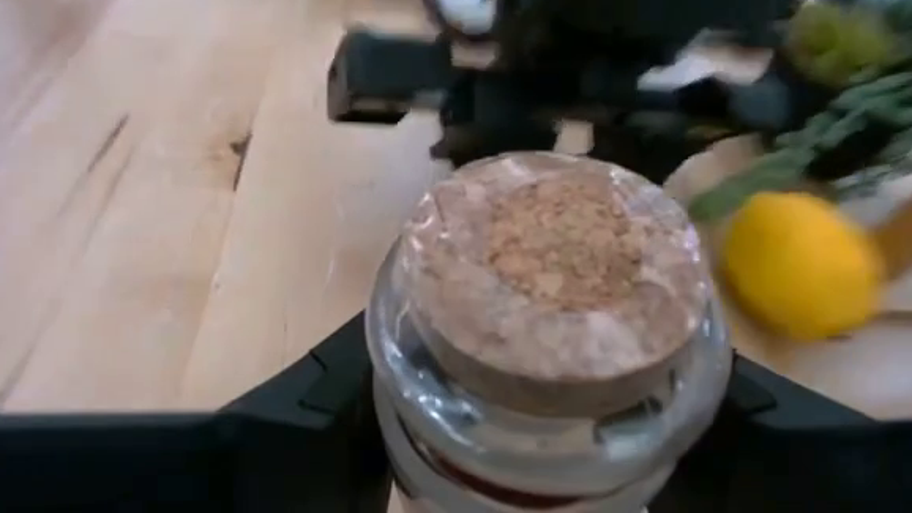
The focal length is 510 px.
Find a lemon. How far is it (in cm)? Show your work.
Pixel: (802, 267)
Endpoints: (760, 321), (842, 216)
Span in pixels = √((842 - 760)² + (321 - 216)²) = 133 px
Physical span ≈ 5.4 cm
Depth = focal length × physical span / span in pixels = 510 × 5.4 / 133 = 20.7 cm
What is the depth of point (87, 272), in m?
0.17
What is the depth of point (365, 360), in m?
0.07
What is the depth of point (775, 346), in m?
0.22
